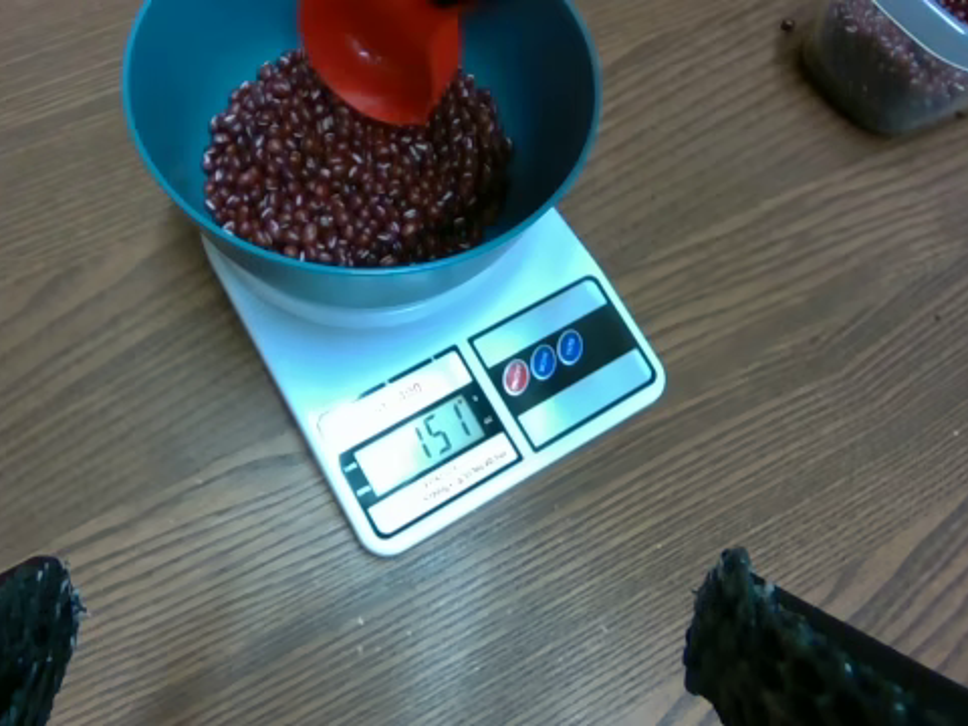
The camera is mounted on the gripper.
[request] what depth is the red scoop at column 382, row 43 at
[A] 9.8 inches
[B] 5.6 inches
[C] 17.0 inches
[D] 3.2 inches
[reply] A
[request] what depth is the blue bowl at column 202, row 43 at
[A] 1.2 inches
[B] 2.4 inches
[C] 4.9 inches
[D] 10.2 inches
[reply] D
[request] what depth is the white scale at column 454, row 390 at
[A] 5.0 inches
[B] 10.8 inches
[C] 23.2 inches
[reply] B
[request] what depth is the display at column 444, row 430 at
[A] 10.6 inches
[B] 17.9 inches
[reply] A
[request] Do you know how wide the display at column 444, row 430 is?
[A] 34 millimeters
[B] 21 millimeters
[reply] B
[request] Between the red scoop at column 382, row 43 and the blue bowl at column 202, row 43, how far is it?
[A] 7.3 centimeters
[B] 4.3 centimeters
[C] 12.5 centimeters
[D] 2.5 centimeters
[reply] A
